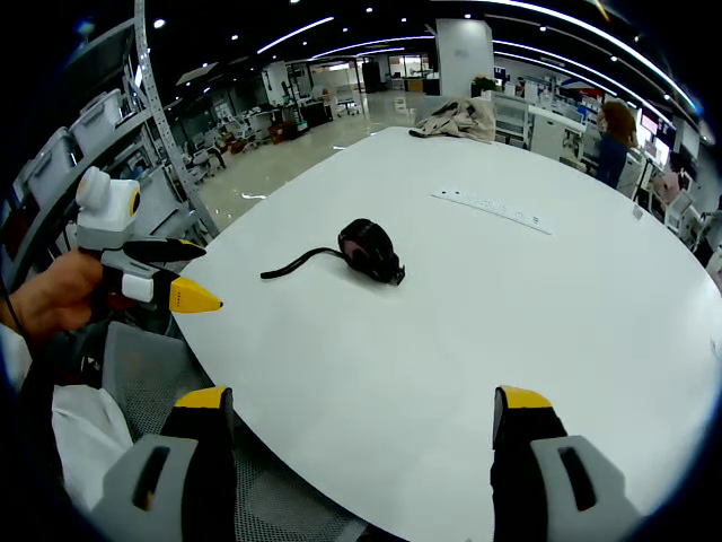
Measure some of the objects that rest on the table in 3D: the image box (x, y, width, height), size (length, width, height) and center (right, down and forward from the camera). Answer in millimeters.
1. black tape measure: [261, 219, 144, 66], [226, 53, 84], [-49, -16, 366] mm

